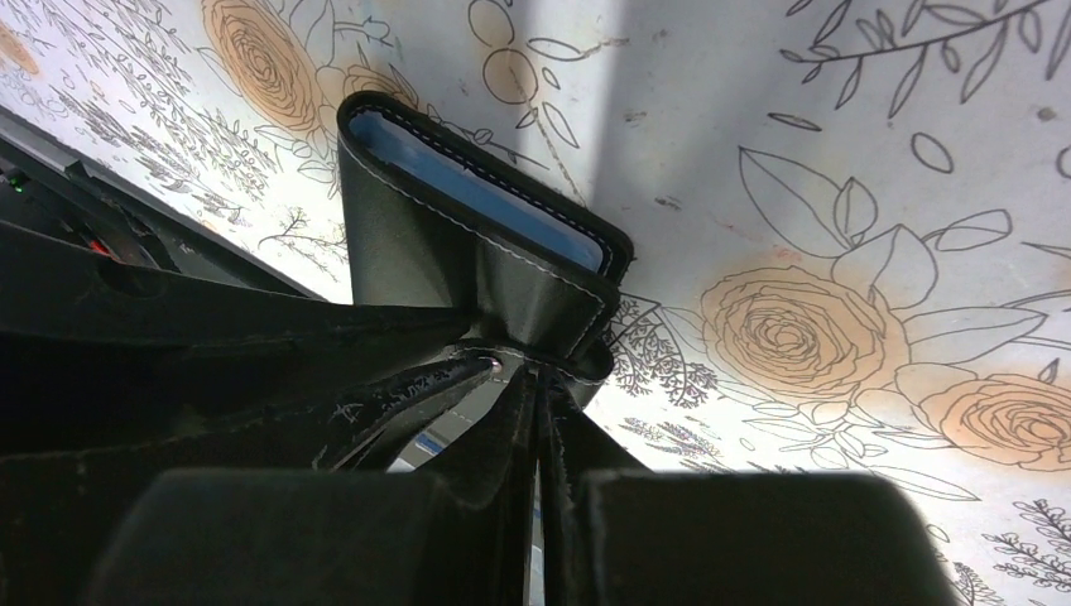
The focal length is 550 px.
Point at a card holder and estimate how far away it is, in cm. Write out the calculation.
Pixel: (470, 240)
Edges: (341, 181), (601, 330)
Size in the image = sqrt((601 - 341)**2 + (330 - 181)**2) = 300 px
True size ~ 7.1 cm
Depth = focal length * true size / size in the image = 550 * 7.1 / 300 = 13.0 cm
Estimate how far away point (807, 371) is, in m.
0.118
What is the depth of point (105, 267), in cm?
8.2
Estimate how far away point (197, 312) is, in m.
0.089
